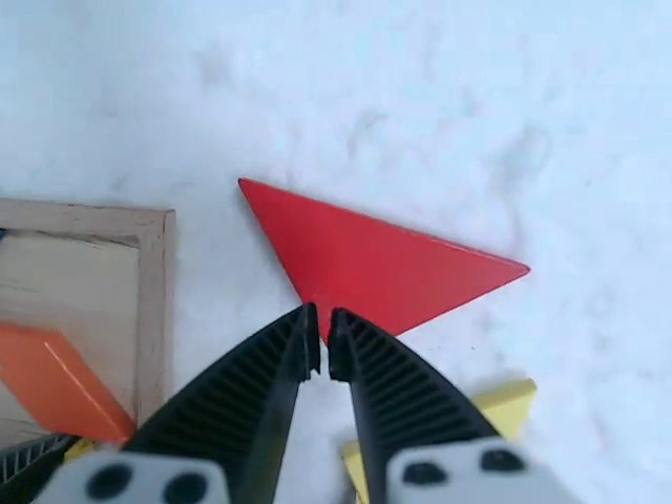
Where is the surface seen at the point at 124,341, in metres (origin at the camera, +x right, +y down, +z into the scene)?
(-0.079, 0.032, 0.168)

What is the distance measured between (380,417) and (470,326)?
0.244ft

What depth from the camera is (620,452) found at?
0.515ft

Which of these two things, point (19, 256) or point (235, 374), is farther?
point (19, 256)

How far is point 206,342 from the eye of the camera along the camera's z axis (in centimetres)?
16.7

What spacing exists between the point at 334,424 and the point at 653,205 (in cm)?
12.5

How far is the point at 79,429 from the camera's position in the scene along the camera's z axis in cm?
16.9

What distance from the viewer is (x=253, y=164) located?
15.5cm

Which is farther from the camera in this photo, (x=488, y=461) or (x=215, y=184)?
(x=215, y=184)

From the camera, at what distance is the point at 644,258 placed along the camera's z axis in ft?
0.481

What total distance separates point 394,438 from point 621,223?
10.6cm

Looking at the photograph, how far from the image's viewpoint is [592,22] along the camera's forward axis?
13.7cm

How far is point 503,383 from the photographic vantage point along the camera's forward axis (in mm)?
157

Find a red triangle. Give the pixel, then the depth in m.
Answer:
[366,258], 0.147 m

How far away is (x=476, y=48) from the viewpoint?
142 mm

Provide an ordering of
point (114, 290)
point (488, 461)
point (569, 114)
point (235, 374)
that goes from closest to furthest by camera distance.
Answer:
point (488, 461) → point (235, 374) → point (569, 114) → point (114, 290)

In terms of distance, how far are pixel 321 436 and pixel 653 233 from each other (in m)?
0.127

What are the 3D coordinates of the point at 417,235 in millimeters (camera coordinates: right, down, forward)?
(22, -5, 145)
